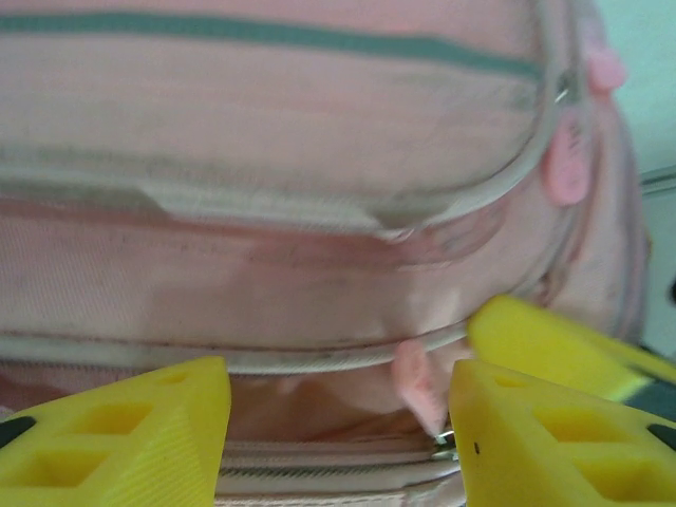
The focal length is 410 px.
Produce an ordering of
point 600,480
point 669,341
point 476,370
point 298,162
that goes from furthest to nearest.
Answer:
point 669,341, point 298,162, point 476,370, point 600,480

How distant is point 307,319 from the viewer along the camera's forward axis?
4.46 inches

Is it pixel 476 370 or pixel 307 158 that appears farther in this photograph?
pixel 307 158

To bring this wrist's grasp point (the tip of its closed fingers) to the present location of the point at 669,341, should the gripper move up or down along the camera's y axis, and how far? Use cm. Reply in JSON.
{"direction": "down", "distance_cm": 10.6}

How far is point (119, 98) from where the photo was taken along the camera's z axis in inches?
3.81

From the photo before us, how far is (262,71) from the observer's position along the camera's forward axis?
0.106 metres

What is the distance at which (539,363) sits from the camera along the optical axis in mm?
107

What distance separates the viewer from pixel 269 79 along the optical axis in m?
0.105

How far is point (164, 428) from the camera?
0.063 meters

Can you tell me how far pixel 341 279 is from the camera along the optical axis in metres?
0.117

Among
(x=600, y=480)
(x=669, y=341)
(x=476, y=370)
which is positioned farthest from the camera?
(x=669, y=341)

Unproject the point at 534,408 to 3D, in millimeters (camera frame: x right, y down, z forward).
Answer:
(34, 27, 70)

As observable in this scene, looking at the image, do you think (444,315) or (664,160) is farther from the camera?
(664,160)

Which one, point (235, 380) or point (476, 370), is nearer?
point (476, 370)

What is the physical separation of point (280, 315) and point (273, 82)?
6.1 centimetres

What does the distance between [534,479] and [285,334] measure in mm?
69

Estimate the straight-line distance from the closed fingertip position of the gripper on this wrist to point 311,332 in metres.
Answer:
0.021

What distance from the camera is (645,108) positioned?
1.750 ft

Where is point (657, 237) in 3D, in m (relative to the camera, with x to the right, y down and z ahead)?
(0.525, -0.024, 0.669)

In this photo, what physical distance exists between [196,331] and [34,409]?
0.040 metres

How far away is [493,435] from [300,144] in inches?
3.02

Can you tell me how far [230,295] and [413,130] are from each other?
0.066 m

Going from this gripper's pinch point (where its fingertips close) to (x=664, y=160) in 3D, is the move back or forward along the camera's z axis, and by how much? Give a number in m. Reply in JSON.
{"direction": "forward", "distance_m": 0.545}

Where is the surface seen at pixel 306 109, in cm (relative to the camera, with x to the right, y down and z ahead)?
(-0.8, -3.7, 10.6)

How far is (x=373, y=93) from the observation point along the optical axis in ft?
0.366

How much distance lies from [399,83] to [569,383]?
3.52 inches

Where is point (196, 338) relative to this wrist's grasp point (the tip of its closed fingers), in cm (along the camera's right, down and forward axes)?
(-3.6, -0.8, 0.9)
